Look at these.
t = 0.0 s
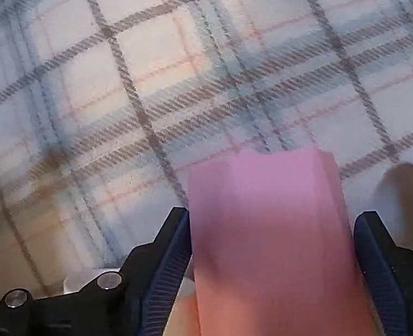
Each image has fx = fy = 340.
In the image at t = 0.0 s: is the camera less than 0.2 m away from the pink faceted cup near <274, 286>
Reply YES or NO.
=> YES.
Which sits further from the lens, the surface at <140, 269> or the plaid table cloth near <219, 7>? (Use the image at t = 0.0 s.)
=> It would be the plaid table cloth near <219, 7>.
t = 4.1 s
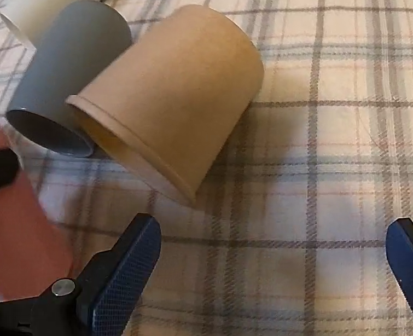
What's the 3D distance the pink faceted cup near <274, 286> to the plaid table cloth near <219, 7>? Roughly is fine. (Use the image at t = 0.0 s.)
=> It's about 0.12 m.
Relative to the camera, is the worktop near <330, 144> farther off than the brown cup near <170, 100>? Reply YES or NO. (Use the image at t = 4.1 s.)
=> YES.
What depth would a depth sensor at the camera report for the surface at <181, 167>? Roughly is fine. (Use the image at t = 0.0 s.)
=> The camera is 0.15 m from the surface at <181, 167>.
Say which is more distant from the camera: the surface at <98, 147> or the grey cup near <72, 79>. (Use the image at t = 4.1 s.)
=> It would be the surface at <98, 147>.
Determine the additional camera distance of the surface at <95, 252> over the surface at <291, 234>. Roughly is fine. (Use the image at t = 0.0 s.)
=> The surface at <95, 252> sits 0.06 m further back.
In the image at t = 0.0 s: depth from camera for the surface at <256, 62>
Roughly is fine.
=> About 0.14 m from the camera.
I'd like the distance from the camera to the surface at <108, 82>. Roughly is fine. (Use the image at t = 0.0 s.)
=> The depth is 0.15 m.
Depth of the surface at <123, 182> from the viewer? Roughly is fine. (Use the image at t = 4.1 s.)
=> The camera is 0.23 m from the surface at <123, 182>.
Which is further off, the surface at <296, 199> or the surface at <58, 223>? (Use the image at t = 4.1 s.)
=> The farther one is the surface at <58, 223>.
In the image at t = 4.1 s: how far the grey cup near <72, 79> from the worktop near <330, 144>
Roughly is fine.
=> Just about 0.17 m.
